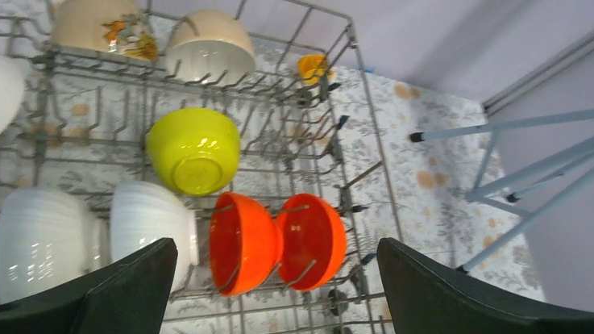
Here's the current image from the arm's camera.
The width across the yellow-green bowl at x=193, y=137 works out to 100 millimeters.
In this image, the depth of the yellow-green bowl at x=193, y=137 is roughly 367 millimeters.
